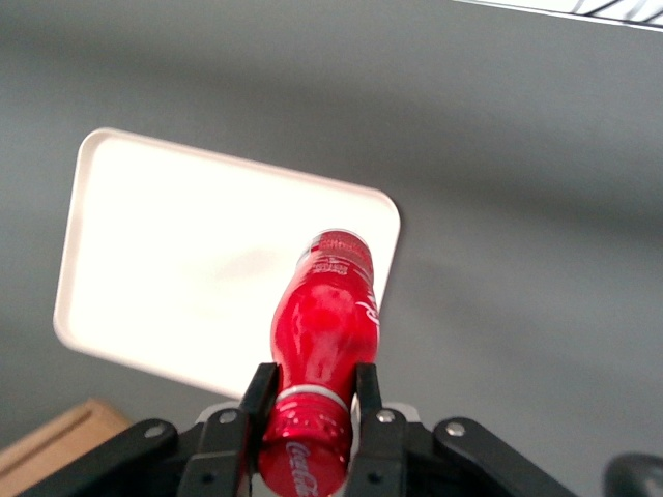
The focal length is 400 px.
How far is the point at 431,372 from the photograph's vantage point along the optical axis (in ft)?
1.435

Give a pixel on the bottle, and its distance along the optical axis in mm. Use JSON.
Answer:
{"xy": [326, 321], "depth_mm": 151}

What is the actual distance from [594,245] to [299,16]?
1.288ft

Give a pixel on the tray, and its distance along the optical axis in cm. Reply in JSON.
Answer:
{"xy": [177, 269], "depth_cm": 45.9}

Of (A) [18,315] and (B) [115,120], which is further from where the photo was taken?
(A) [18,315]

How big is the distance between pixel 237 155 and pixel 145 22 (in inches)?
7.17

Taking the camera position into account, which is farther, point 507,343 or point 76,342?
point 76,342

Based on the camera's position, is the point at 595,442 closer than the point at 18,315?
Yes

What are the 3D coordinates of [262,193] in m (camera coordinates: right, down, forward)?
(-0.081, -0.062, 0.441)

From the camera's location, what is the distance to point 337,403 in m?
0.125

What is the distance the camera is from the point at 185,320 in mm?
462

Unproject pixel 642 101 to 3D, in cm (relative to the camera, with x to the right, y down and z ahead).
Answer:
(30.7, -14.7, 39.5)

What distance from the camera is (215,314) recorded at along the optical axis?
45.8 cm

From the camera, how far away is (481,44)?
0.407 metres

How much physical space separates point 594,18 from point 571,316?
0.995 feet

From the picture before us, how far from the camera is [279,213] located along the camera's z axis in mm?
441

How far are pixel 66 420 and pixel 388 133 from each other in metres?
0.486

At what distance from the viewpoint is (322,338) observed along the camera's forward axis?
0.479ft

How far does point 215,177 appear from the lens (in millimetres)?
445
